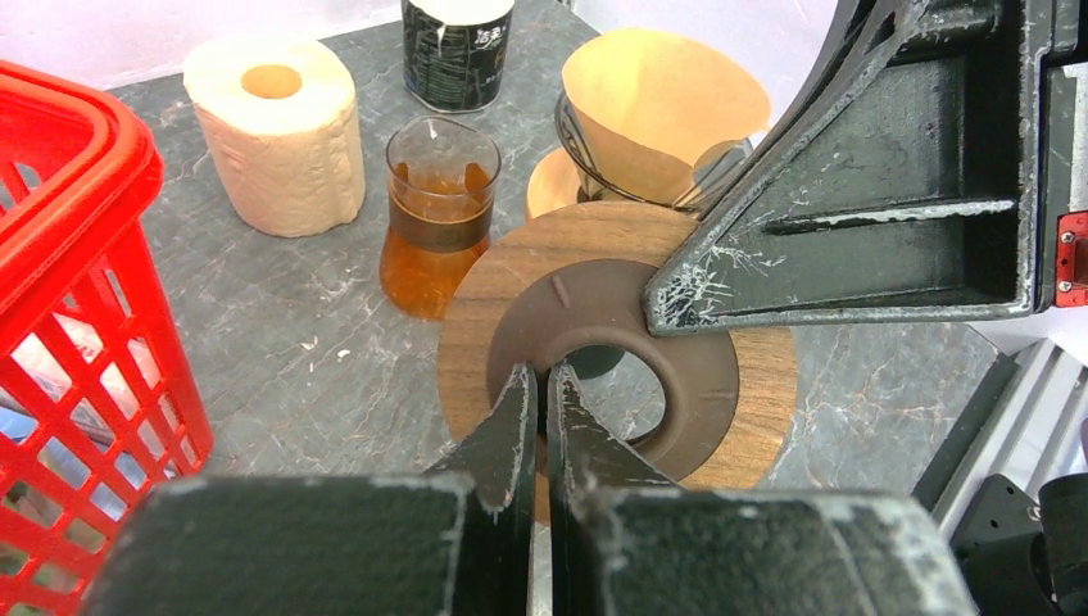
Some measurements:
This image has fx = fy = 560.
Does the paper roll located at (270, 86) measure less than 55 mm from side to side? Return a boolean.
false
Could you check which is nearer to the camera, the basket located at (103, 420) or the paper roll located at (270, 86)?
the basket
I want the one farther from the camera, the brown paper filter located at (666, 102) or the black-and-white can located at (454, 31).
the black-and-white can
